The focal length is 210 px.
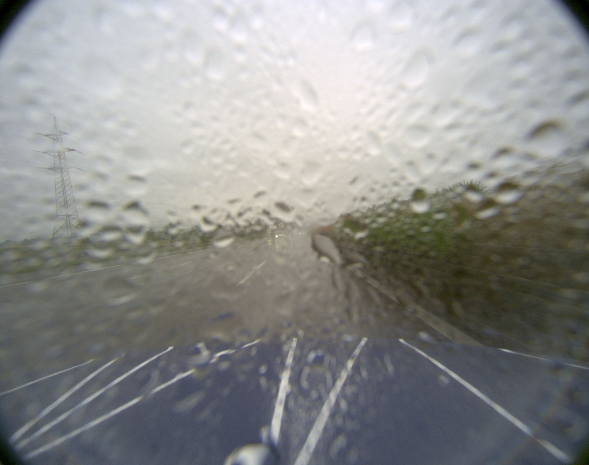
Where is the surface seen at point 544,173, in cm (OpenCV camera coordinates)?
(432, -107, 359)

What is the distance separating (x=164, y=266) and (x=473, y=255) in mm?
12956

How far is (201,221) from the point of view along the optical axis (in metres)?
69.8

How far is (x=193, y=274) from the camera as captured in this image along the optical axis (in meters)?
8.70

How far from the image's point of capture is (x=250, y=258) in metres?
13.9

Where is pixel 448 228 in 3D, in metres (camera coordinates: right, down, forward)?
(3.27, -0.14, 4.43)

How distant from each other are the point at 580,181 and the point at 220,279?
28.4 feet

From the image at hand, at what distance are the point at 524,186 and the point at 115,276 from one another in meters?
13.3

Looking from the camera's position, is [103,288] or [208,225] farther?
[208,225]

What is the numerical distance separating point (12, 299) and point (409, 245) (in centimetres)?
1158

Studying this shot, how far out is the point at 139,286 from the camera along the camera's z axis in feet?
22.5

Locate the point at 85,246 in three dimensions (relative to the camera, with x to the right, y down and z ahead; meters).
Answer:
(-57.05, 3.28, 56.21)

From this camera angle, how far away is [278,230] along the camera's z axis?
221ft

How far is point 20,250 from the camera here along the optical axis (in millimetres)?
54918

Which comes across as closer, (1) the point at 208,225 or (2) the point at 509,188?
(2) the point at 509,188

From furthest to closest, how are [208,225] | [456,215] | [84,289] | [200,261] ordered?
[208,225] → [200,261] → [84,289] → [456,215]

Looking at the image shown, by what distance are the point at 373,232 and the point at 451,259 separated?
4.58 m

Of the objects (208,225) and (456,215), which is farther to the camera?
(208,225)

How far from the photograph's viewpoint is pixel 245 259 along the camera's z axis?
43.0ft

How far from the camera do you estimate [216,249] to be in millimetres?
22560

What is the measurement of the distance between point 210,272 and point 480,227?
9.35 meters

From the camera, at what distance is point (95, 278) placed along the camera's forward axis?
28.7ft

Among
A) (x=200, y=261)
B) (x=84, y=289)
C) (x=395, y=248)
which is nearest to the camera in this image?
(x=395, y=248)
